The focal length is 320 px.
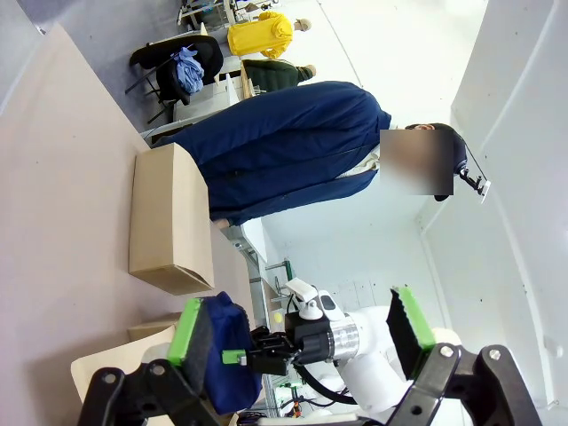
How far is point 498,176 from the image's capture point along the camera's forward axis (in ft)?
8.15

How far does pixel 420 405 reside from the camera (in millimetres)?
70

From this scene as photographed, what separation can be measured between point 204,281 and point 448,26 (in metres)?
3.54

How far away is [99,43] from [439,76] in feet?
10.90

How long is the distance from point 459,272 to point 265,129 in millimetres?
3414

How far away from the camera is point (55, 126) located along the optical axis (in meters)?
0.34

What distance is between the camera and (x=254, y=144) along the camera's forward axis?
850mm

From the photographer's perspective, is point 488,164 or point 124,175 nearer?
point 124,175

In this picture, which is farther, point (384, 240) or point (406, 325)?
point (384, 240)

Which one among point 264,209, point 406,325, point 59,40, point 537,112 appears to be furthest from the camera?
point 537,112

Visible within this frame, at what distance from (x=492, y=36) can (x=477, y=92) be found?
0.62 meters

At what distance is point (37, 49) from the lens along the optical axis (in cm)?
29.7

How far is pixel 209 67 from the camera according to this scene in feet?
7.76

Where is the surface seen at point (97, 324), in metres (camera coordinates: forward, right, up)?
(0.363, -0.249, -0.142)

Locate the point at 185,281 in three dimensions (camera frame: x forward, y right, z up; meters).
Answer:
(0.552, -0.177, -0.115)

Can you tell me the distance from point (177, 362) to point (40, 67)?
439 mm

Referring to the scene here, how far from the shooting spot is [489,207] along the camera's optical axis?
2681 mm

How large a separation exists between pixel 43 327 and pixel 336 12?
11.518ft

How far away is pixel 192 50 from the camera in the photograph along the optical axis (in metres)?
2.18

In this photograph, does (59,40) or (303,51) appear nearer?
(59,40)

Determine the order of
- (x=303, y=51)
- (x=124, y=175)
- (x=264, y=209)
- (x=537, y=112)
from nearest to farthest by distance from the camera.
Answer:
(x=124, y=175), (x=264, y=209), (x=537, y=112), (x=303, y=51)

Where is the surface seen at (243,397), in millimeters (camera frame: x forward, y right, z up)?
(485, -68, -304)

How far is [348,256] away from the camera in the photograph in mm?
3984
